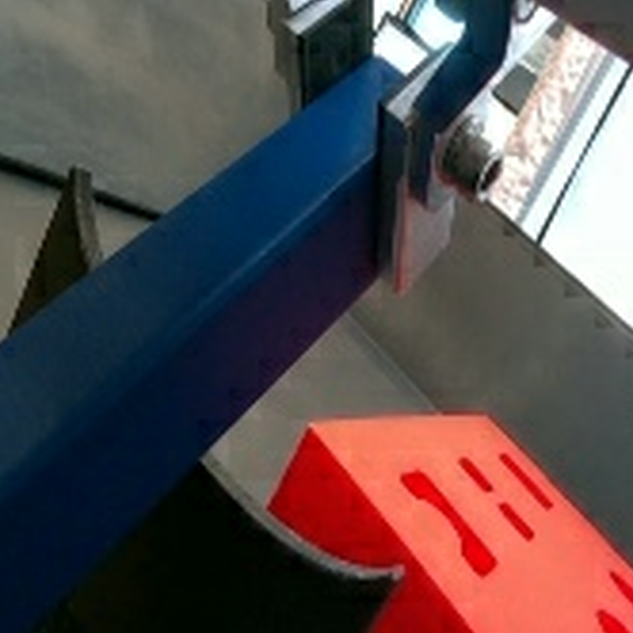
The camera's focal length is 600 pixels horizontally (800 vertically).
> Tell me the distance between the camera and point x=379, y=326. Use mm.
~574 mm
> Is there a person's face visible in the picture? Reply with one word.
No
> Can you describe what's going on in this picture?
A thick blue bar runs diagonally across the view, with a metal bracket and a bolt-like fitting near its upper end. Below it sits a bright red block with dark red slots or markings on its face, next to a dark curved piece. The surroundings are mostly grey surfaces, with a bright area in the top right corner.
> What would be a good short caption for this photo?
A blue bar crosses above a red slotted block among grey surfaces.
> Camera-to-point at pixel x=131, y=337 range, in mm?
~103 mm
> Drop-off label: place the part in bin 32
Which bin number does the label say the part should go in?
Bin 32
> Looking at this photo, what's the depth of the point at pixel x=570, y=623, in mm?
~230 mm
